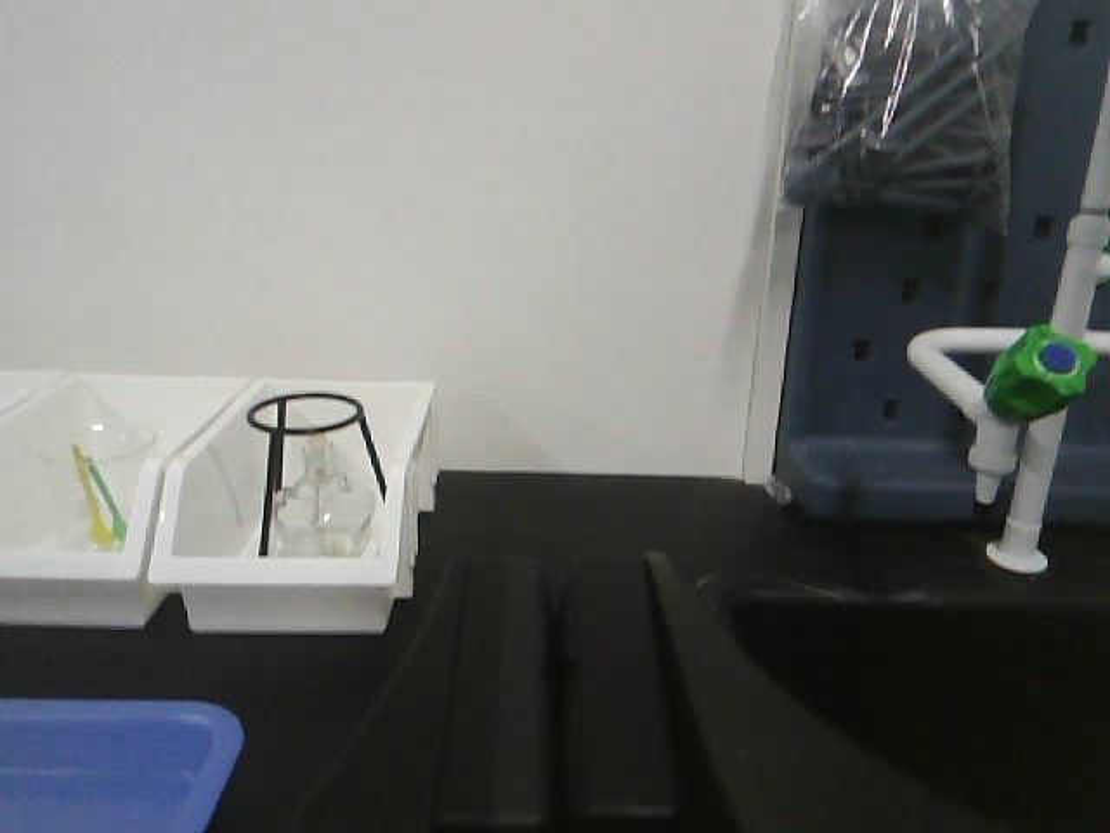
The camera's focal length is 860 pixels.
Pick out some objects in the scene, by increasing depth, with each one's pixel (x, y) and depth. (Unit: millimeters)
blue plastic tray: [68, 766], 456 mm
white lab faucet: [992, 455], 496 mm
white plastic bin: [45, 578], 545 mm
black ring stand: [276, 432], 587 mm
white plastic bin: [207, 531], 602 mm
clear plastic bag: [911, 106], 648 mm
blue pegboard drying rack: [862, 434], 794 mm

